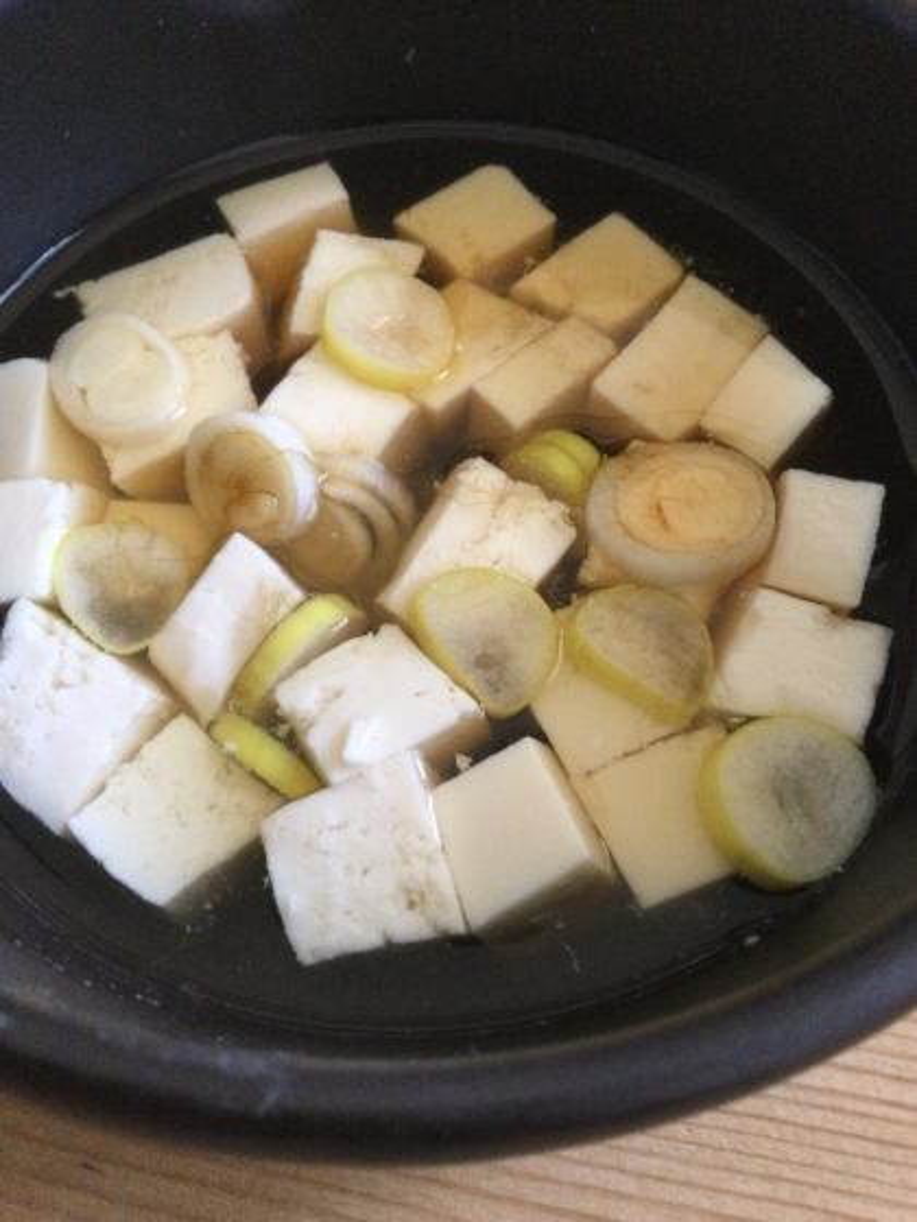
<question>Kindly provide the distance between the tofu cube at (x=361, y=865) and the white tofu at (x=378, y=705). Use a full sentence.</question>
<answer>Taking depth into account, the tofu cube at (x=361, y=865) and the white tofu at (x=378, y=705) are 0.025 m apart.</answer>
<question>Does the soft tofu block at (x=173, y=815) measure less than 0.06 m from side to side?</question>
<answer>Yes.</answer>
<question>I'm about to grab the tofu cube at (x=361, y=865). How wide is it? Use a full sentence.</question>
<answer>The real-world width of the tofu cube at (x=361, y=865) is close to 0.032 m.</answer>
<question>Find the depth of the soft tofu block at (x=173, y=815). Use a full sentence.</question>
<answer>Along the camera's viewing axis, the soft tofu block at (x=173, y=815) is 0.233 m out.</answer>
